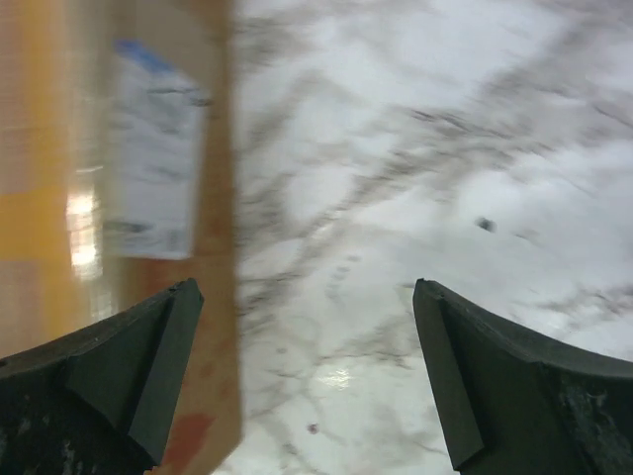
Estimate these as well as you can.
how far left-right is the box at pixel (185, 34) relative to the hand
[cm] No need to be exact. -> To be in line with the box at pixel (185, 34), the fingertips should slide 9 cm left.
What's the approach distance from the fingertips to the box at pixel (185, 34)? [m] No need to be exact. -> Moving straight along its axis, the tool tip reaches the level of the box at pixel (185, 34) after 0.21 m.
